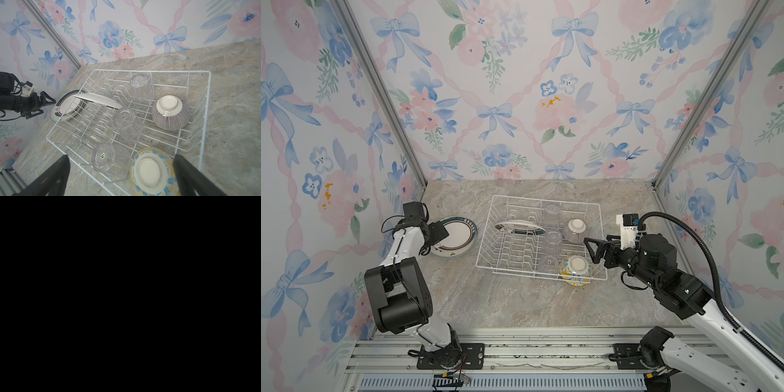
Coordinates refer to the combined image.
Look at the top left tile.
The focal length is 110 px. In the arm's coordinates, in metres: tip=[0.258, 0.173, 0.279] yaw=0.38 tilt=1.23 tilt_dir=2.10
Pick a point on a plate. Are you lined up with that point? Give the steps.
Plate: at (97, 100)
Where the gripper would land if lowered vertically: (155, 184)
Gap right in the image ~ -0.115 m
Gap up in the image ~ 0.183 m
Image right, in the arm's axes = (cos(yaw), sin(yaw)) = (cos(0.38), sin(0.38)) = (0.929, 0.371)
Image up, in the arm's axes = (-sin(yaw), cos(yaw)) = (-0.371, 0.929)
Move = gap right * image right + gap up * image up = -0.115 * (0.929, 0.371) + 0.183 * (-0.371, 0.929) = (-0.175, 0.127) m
Goal = tip + move = (0.258, 0.173) + (-0.175, 0.127) = (0.083, 0.300) m
Distance to move = sqrt((-0.175)**2 + 0.127**2) = 0.216 m
Lined up (within 0.02 m)? 0.216 >= 0.02, so no
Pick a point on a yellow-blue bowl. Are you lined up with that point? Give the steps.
Yellow-blue bowl: at (153, 171)
Where the gripper would land if lowered vertically: (155, 184)
Gap right in the image ~ -0.001 m
Gap up in the image ~ 0.023 m
Image right, in the arm's axes = (cos(yaw), sin(yaw)) = (cos(0.38), sin(0.38)) = (0.929, 0.371)
Image up, in the arm's axes = (-sin(yaw), cos(yaw)) = (-0.371, 0.929)
Move = gap right * image right + gap up * image up = -0.001 * (0.929, 0.371) + 0.023 * (-0.371, 0.929) = (-0.009, 0.021) m
Goal = tip + move = (0.258, 0.173) + (-0.009, 0.021) = (0.249, 0.194) m
Distance to move = sqrt((-0.009)**2 + 0.021**2) = 0.023 m
Lined up (within 0.02 m)? 0.023 >= 0.02, so no
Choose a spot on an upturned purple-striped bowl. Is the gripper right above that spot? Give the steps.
Upturned purple-striped bowl: at (171, 112)
Where the gripper would land if lowered vertically: (155, 184)
Gap right in the image ~ 0.074 m
Gap up in the image ~ 0.149 m
Image right, in the arm's axes = (cos(yaw), sin(yaw)) = (cos(0.38), sin(0.38)) = (0.929, 0.371)
Image up, in the arm's axes = (-sin(yaw), cos(yaw)) = (-0.371, 0.929)
Move = gap right * image right + gap up * image up = 0.074 * (0.929, 0.371) + 0.149 * (-0.371, 0.929) = (0.013, 0.166) m
Goal = tip + move = (0.258, 0.173) + (0.013, 0.166) = (0.271, 0.339) m
Distance to move = sqrt(0.013**2 + 0.166**2) = 0.167 m
Lined up (within 0.02 m)? 0.167 >= 0.02, so no
